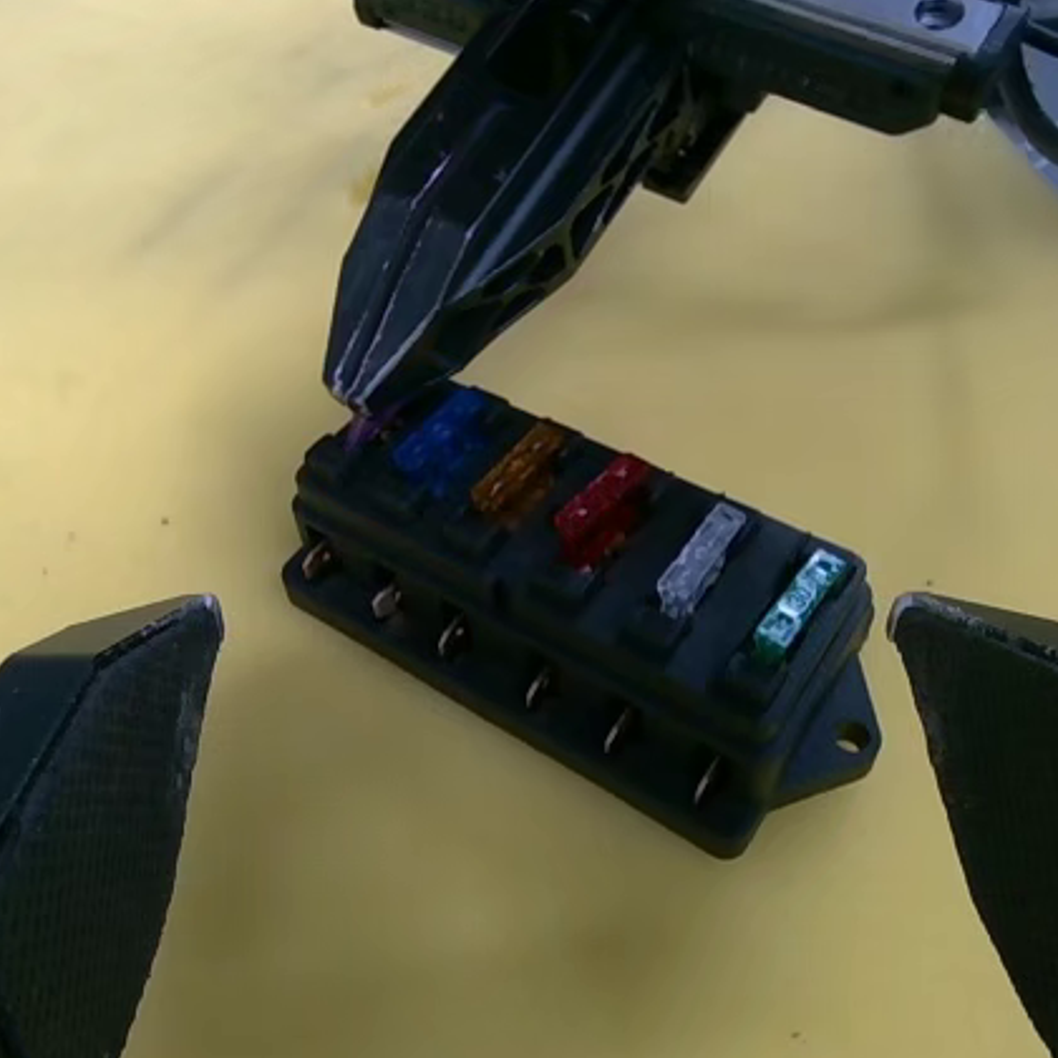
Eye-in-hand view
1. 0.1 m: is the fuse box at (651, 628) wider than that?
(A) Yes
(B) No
(B)
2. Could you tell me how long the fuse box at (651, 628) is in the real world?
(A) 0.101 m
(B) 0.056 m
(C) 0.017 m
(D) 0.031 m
(A)
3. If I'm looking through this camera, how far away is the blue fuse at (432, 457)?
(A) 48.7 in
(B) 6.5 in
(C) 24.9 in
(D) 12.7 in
(B)
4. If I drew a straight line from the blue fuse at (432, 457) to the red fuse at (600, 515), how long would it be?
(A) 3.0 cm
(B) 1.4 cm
(A)
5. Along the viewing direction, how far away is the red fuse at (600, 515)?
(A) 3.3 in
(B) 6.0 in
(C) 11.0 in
(B)
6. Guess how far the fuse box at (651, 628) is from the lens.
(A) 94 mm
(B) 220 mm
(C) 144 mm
(C)
